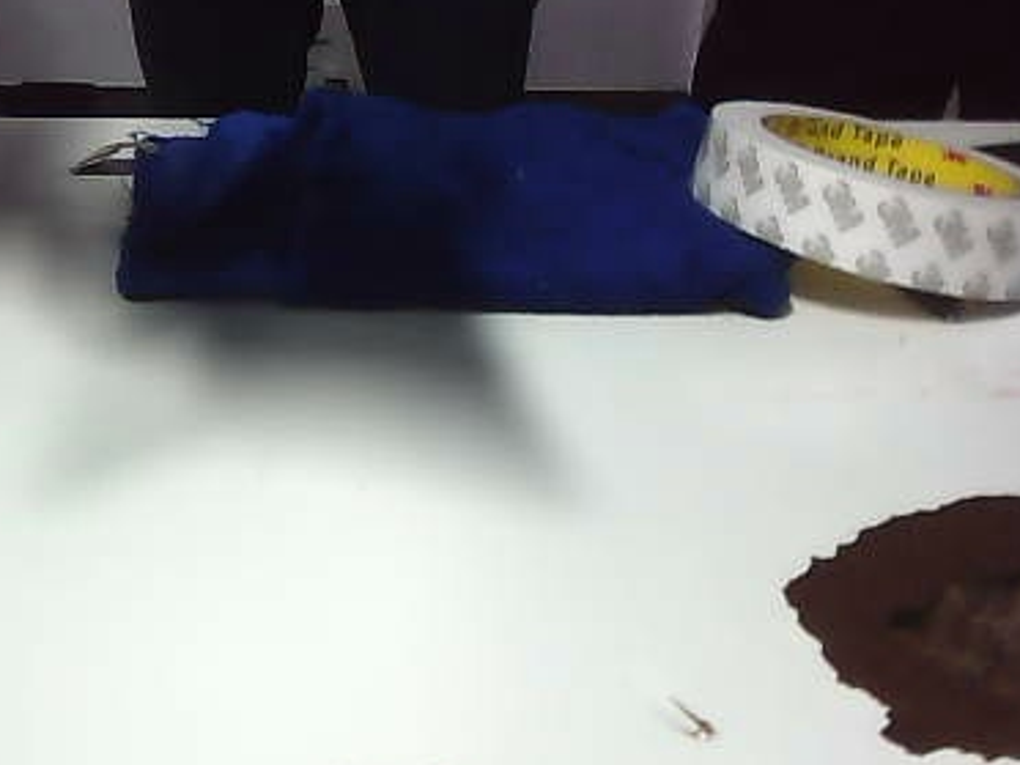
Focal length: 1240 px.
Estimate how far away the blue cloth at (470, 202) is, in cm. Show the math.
Physical size ~ 19.3 cm
Edge pixels: (134, 194), (702, 209)
Size in the image = sqrt((702 - 134)**2 + (209 - 194)**2) = 568 px
Distance from the camera = focal length * physical size / size in the image = 1240 * 19.3 / 568 = 42.1 cm
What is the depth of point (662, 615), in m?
0.25
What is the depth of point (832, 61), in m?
0.79
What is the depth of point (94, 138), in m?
0.52
